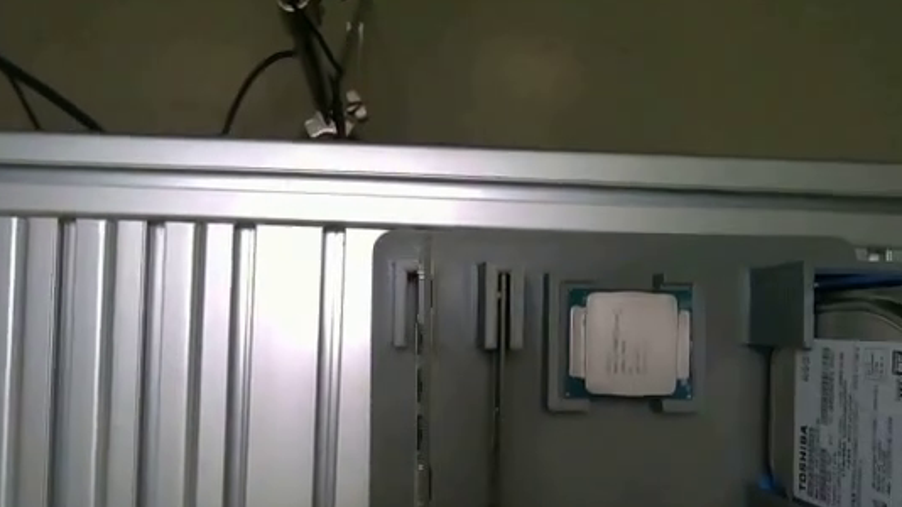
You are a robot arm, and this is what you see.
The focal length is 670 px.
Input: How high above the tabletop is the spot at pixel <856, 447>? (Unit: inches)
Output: Its height is 2.6 inches.
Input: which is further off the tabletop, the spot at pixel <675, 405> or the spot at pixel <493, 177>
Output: The spot at pixel <675, 405> is higher.
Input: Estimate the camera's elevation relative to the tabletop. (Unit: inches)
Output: The camera is at 11.5 inches.
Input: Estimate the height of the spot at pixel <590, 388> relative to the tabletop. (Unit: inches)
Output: Its height is 0.9 inches.
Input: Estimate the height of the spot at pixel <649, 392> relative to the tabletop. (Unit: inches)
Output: Its height is 0.9 inches.
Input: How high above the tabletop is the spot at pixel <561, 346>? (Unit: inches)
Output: It's 0.7 inches up.
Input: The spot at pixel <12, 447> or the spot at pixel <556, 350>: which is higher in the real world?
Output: It's the spot at pixel <556, 350>.
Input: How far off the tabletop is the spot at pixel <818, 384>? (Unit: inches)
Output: It's 1.8 inches up.
